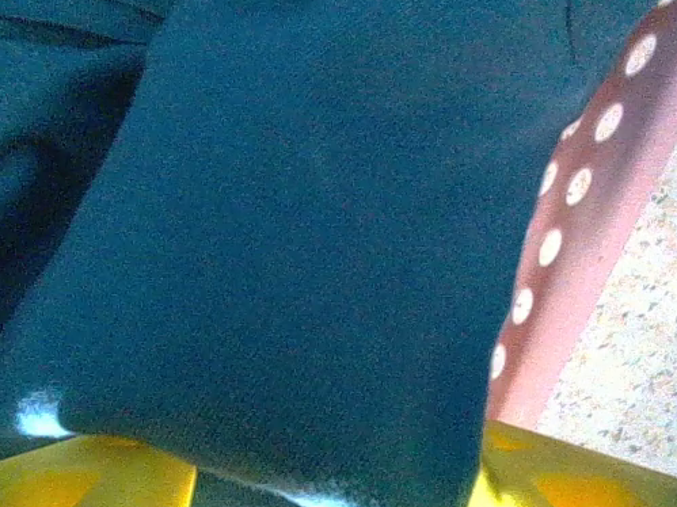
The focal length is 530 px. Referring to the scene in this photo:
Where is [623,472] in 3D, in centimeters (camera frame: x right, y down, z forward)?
(3.7, 2.9, 7.1)

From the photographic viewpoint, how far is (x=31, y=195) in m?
0.098

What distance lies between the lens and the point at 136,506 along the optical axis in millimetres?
64

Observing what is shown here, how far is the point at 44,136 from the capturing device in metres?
0.099

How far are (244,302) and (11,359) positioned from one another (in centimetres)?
3.6

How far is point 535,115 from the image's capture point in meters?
0.098

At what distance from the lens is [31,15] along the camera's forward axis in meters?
0.118

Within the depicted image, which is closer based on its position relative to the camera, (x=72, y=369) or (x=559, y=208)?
(x=72, y=369)

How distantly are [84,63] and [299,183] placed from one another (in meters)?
0.058

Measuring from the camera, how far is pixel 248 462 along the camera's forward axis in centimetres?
7.0

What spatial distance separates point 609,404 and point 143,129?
202 mm

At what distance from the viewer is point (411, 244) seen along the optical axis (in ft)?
0.271

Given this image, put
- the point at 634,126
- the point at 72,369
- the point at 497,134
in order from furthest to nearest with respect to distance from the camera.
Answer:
1. the point at 634,126
2. the point at 497,134
3. the point at 72,369

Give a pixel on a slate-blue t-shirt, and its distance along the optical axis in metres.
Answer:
[310, 191], 0.080 metres

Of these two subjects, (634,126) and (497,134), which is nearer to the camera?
(497,134)

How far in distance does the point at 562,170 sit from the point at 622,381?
87 mm

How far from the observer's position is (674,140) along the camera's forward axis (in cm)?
18.7

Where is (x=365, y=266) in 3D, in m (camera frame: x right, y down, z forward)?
(0.004, 0.002, 0.079)
